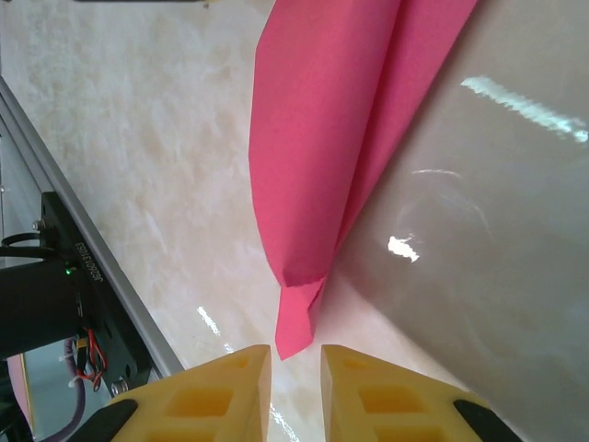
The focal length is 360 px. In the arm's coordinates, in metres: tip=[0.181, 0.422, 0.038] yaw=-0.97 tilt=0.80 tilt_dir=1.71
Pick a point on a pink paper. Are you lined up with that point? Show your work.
Pink paper: at (346, 68)
Where the gripper would land if it went straight down: (359, 327)
Error right in the picture ≈ 0.009 m (measured in the arm's xy plane; from this camera angle, the point appears left of the landing spot)
Error up in the picture ≈ 0.071 m
Picture right, in the arm's axes = (cos(yaw), sin(yaw)) = (cos(-0.97), sin(-0.97)) = (0.565, -0.825)
Picture up, in the arm's axes = (-sin(yaw), cos(yaw)) = (0.825, 0.565)
Move = error right × picture right + error up × picture up = 0.009 × (0.565, -0.825) + 0.071 × (0.825, 0.565) = (0.064, 0.033) m
New position = tip + move = (0.181, 0.422) + (0.064, 0.033) = (0.245, 0.455) m
Length of the move = √(0.064² + 0.033²) = 0.072 m
Lined up (within 0.02 m)? 0.072 ≥ 0.02, so no
